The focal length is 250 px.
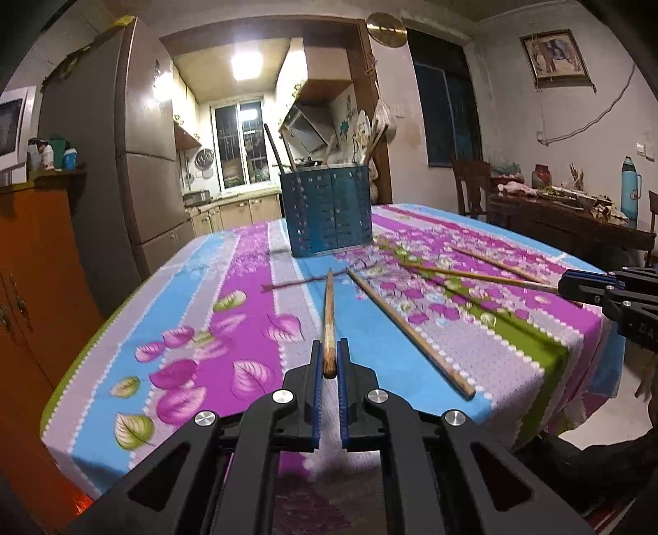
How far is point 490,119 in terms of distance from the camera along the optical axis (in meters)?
1.691

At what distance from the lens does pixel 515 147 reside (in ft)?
5.292

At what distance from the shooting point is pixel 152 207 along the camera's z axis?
815 mm

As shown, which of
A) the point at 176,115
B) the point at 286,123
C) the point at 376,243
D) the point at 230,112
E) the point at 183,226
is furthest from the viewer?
the point at 230,112

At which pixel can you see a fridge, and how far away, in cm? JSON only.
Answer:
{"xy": [140, 165], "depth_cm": 69.9}

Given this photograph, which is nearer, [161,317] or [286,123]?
[161,317]

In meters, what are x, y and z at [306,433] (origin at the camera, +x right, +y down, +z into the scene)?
(-0.007, 0.046, 0.066)

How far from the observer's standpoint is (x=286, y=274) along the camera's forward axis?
355 millimetres

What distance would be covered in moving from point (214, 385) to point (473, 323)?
0.732 feet

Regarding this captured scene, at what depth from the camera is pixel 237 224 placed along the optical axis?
9.907ft

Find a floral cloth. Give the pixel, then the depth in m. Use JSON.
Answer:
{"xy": [198, 338], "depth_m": 0.226}

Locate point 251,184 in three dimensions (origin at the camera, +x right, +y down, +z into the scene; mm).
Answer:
(-1124, -1394, 3382)

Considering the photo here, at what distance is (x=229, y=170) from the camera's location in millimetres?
3222

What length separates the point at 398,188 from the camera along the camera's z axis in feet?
5.373

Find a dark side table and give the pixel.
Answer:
[568,218]

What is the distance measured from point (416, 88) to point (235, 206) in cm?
244.9

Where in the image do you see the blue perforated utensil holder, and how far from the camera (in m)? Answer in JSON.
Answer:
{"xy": [331, 212], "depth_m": 0.394}

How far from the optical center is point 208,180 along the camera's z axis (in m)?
3.065

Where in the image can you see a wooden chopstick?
[328,317]

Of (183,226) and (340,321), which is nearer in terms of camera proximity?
(340,321)

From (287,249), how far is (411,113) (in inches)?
66.03

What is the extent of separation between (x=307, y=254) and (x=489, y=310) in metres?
0.289
